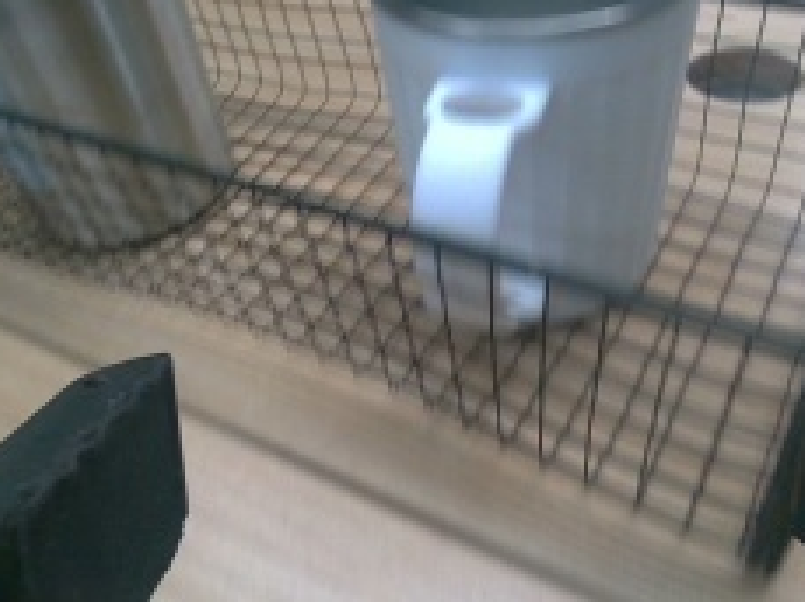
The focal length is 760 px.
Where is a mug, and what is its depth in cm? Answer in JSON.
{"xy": [533, 22], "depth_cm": 16.6}
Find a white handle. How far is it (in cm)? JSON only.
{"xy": [481, 113], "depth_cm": 16.8}
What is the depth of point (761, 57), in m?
0.347
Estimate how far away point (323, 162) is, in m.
0.324
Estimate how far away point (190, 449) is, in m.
0.230
